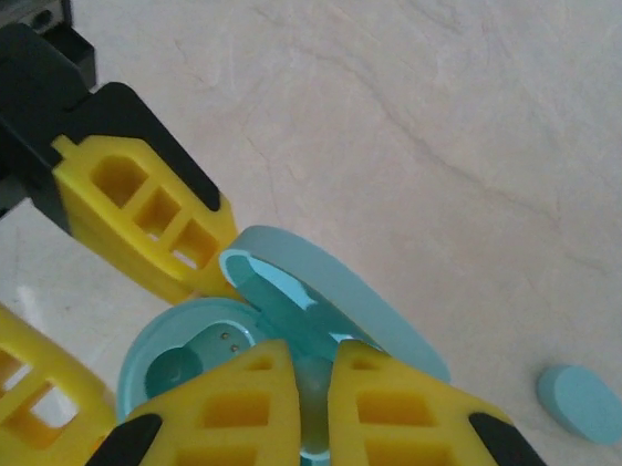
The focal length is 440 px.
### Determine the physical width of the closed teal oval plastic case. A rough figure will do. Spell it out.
Four centimetres.

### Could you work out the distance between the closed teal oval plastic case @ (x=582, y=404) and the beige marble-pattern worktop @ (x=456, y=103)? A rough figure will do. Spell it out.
Twenty-six centimetres.

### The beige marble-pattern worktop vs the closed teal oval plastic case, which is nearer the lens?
The closed teal oval plastic case.

